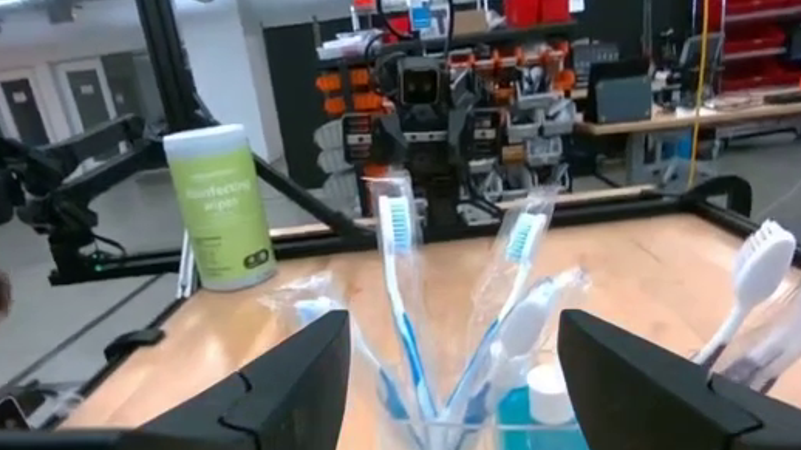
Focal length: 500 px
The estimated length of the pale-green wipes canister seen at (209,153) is 21 cm.
